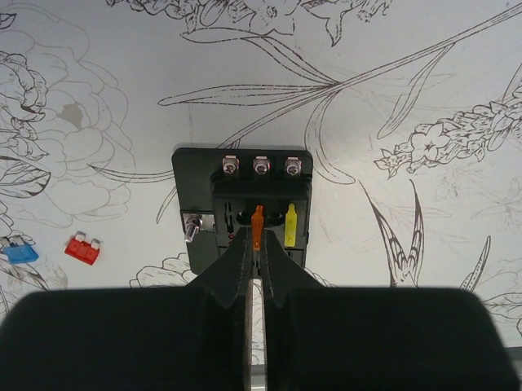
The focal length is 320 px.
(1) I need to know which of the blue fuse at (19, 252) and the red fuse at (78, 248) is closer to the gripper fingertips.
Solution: The red fuse.
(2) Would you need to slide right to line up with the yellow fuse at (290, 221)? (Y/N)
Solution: Y.
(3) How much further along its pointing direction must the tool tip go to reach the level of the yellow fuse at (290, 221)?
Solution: About 0.7 cm.
